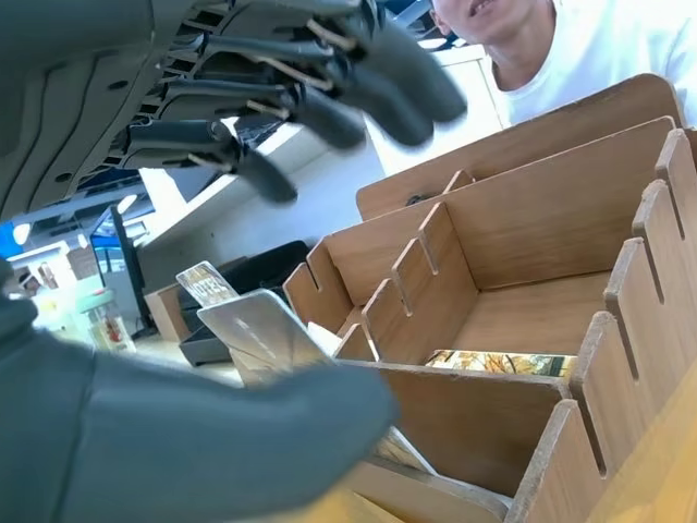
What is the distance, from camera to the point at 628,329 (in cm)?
10.8

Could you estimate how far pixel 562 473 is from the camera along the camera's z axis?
8.8 cm

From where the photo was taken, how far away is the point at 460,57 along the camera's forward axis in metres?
0.479

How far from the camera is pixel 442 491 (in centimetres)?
9.3

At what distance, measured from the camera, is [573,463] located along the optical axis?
0.090 m

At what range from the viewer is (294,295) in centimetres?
26.5

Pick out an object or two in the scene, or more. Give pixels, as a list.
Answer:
- box (572,328)
- upright room key card (249,328)

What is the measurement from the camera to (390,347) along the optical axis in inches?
7.16

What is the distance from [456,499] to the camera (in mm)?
91
